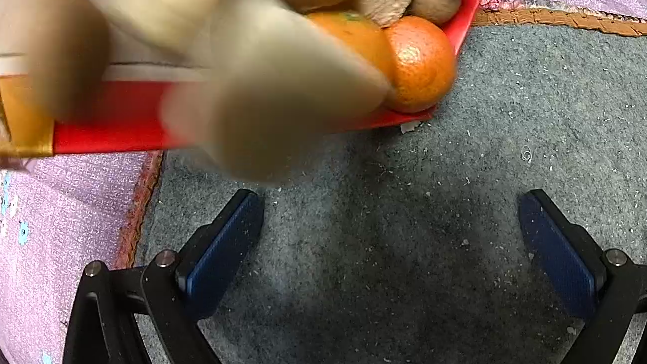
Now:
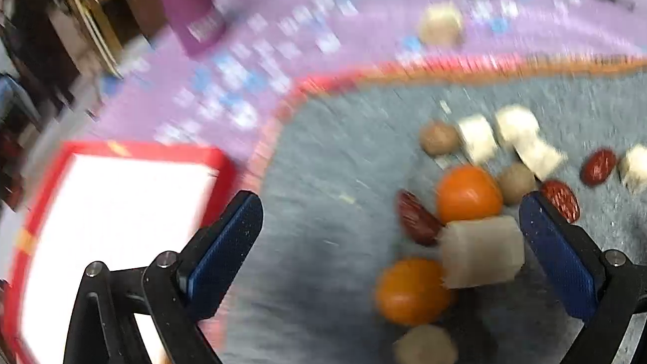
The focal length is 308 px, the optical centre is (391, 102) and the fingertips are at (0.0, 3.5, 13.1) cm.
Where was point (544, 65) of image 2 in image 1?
[546, 13]
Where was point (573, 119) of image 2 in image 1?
[583, 84]
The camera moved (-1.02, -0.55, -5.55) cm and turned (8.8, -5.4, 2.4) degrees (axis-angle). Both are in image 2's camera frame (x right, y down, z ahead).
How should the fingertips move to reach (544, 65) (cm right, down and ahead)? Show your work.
In image 1: (546, 13)
Lens distortion: noticeable, but triangulation still works here
Without the rotation = (546, 13) rotated by (-8.8, 5.4, -2.4) degrees = (575, 52)
Parallax in x = 575 − 544 = 31 px
Pixels from centre = 575 − 391 = 184 px
Depth = (focal length × move right − pixels from centre × move ahead) / parallax = (308 × (-1.02) − 184 × (-5.55)) / 31 = (-314.16 − (-1021.2)) / 31 = 707.04 / 31 = 22.8 cm
Right of the camera ≈ 12.5 cm
Down from the camera ≈ -3.0 cm
Offset = (right, down, depth) − fingertips = (12.5, -3.0, 22.8) − (0.0, 3.5, 13.1) = (12.5, -6.5, 9.7) cm
Between the fingers? no
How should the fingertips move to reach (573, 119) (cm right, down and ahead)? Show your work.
In image 1: (583, 84)
Lens distortion: noticeable, but triangulation still works here
Without the rotation = (583, 84) rotated by (-8.8, 5.4, -2.4) degrees = (626, 123)
Parallax in x = 626 − 573 = 53 px
Pixels from centre = 626 − 391 = 235 px
Depth = (focal length × move right − pixels from centre × move ahead) / parallax = (308 × (-1.02) − 235 × (-5.55)) / 53 = (-314.16 − (-1304.25)) / 53 = 990.09 / 53 = 18.7 cm
Right of the camera ≈ 12.7 cm
Down from the camera ≈ 1.2 cm
Offset = (right, down, depth) − fingertips = (12.7, 1.2, 18.7) − (0.0, 3.5, 13.1) = (12.7, -2.3, 5.6) cm
Between the fingers? no
